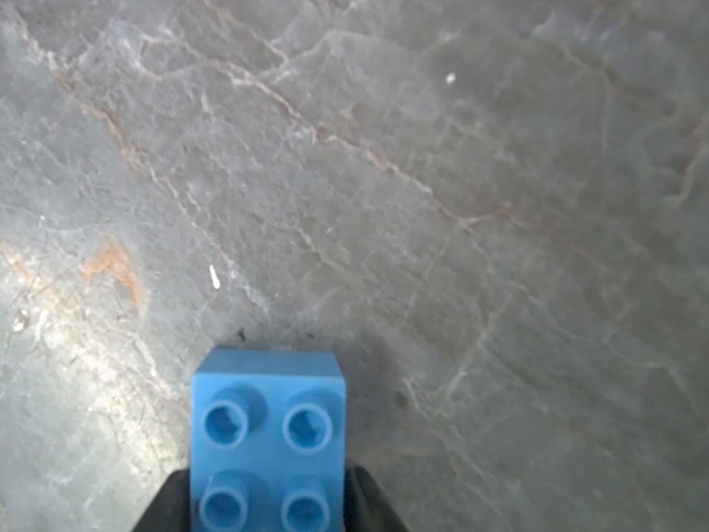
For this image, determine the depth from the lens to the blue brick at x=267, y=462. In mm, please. Estimated at 75 mm.
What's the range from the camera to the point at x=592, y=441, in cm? I'd say 11 cm.
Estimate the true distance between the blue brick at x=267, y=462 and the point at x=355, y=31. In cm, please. Approximately 9 cm.
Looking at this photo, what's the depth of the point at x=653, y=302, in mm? 109 mm, roughly.
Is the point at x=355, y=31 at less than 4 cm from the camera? Nope
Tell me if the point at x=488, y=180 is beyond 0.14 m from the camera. Nope
